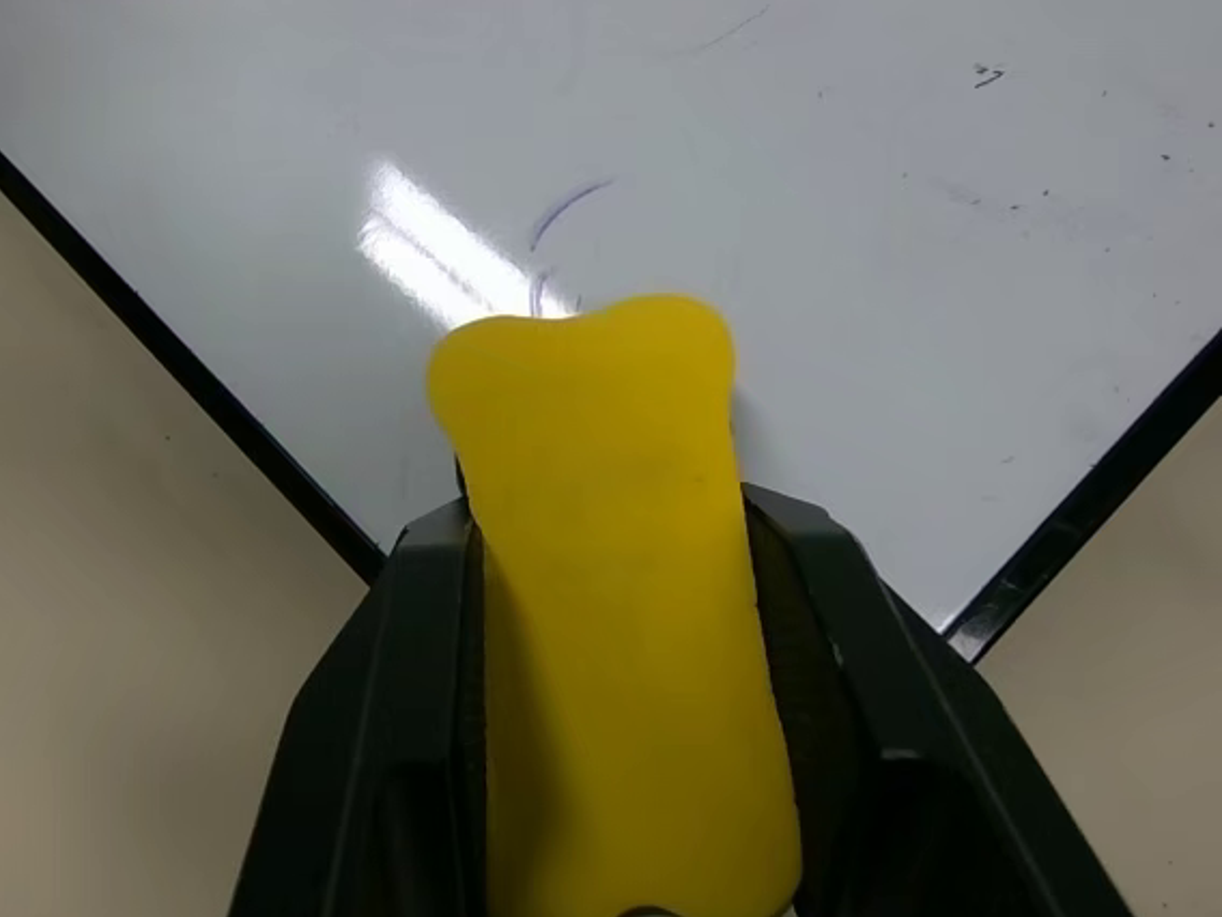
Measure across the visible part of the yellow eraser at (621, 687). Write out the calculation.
Real size ≈ 6.1 cm
Edges: (577, 318), (647, 906)
Size in the image = sqrt((647 - 577)^2 + (906 - 318)^2) = 592 px
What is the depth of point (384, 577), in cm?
7.9
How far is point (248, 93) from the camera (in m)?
0.14
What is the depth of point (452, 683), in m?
0.07
